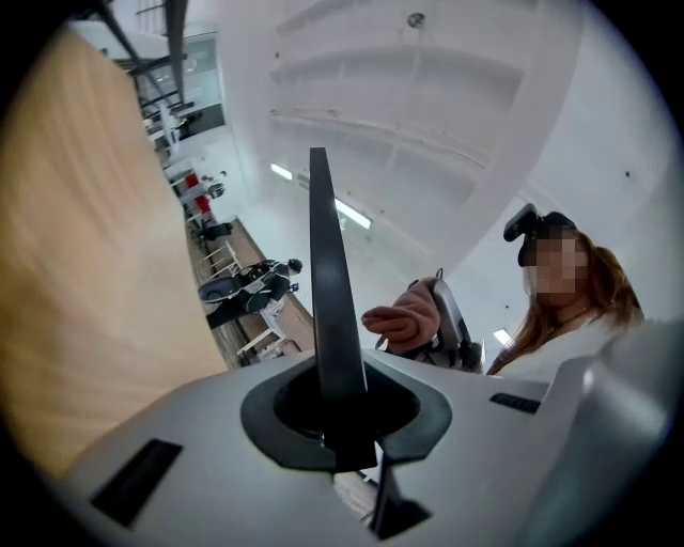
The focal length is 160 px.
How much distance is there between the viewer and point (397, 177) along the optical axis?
2355mm

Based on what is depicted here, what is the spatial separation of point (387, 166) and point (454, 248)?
2.017 metres

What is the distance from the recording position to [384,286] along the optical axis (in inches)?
145.11

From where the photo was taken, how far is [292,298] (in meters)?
3.621

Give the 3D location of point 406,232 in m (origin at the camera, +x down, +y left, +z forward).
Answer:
(-0.757, -1.240, 2.818)

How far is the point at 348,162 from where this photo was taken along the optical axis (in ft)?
9.405

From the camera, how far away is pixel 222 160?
3.562 meters

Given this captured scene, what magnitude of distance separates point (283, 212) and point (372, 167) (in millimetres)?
3291

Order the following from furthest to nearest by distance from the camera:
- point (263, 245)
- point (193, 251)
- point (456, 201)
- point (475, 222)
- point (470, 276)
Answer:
point (263, 245)
point (193, 251)
point (470, 276)
point (456, 201)
point (475, 222)

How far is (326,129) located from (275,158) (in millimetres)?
2743

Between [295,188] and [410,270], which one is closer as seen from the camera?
[410,270]

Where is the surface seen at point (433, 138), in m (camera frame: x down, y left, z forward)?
(-1.783, -1.238, 1.588)

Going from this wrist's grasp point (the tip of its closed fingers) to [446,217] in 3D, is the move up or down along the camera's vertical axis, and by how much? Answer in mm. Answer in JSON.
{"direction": "up", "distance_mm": 897}

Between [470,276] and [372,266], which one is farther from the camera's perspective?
[372,266]

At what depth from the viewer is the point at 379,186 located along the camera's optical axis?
105.99 inches

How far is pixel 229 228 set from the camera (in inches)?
158.57

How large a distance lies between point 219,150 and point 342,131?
365.9 centimetres

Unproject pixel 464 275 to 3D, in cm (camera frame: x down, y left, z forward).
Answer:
(3.2, -218.4, 242.7)

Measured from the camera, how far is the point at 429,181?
2.003 m

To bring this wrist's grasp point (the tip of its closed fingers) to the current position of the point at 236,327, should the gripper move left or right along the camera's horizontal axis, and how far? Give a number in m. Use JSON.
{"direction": "left", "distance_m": 2.223}

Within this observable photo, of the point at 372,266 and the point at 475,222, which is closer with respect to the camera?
the point at 475,222

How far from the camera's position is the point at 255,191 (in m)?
4.872

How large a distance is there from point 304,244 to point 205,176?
10.847ft

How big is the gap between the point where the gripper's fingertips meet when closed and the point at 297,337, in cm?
348.8

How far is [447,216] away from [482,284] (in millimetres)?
1338

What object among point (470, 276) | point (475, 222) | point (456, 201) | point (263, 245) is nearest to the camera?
point (475, 222)

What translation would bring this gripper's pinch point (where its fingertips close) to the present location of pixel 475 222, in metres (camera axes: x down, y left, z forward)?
(-0.395, -0.907, 0.771)
